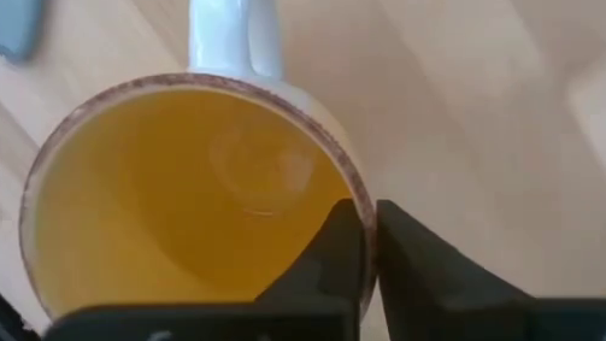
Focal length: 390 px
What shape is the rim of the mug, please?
The rim is round.
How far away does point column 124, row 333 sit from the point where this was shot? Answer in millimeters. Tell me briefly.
Somewhere near 36 millimetres.
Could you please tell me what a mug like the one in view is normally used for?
Drinking beverages
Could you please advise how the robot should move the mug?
Keep it upright and move it slowly, in case there is liquid inside.
